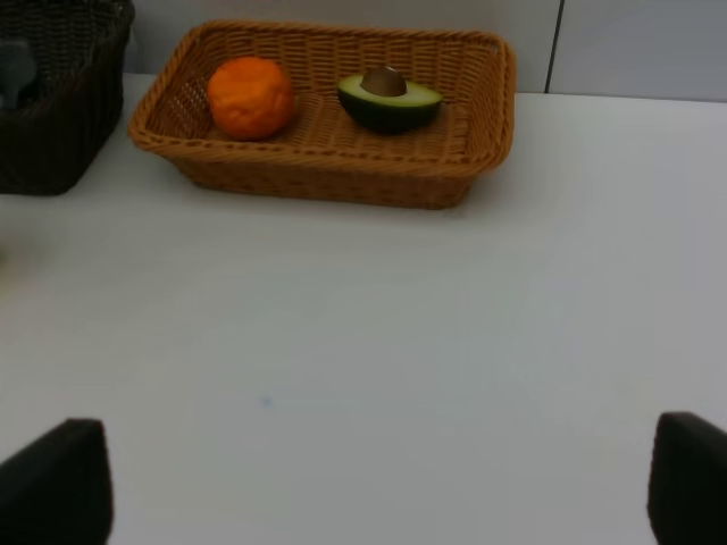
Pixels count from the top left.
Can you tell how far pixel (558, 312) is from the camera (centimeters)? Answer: 47.5 centimeters.
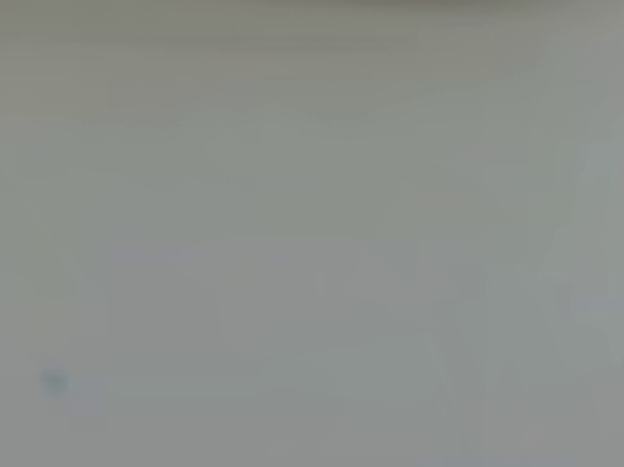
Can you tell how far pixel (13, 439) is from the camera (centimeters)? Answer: 42.6 centimeters.
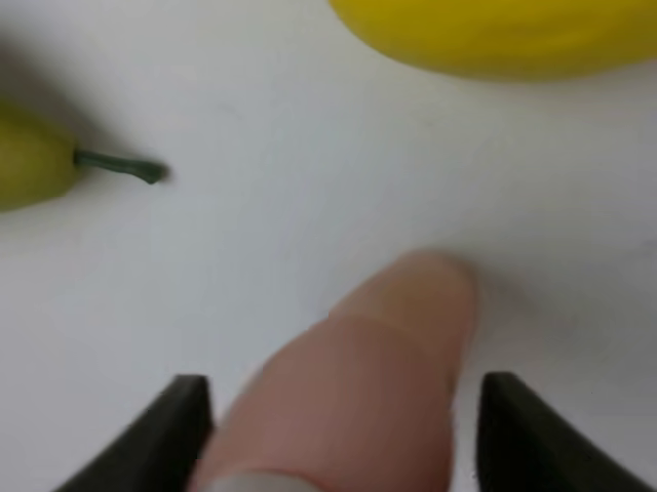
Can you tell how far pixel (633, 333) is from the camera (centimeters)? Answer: 14.9 centimeters.
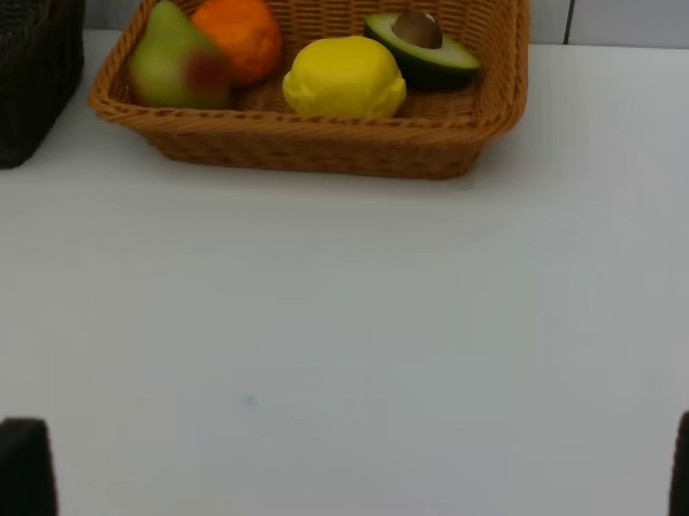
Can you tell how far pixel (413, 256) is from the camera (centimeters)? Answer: 50.5 centimeters.
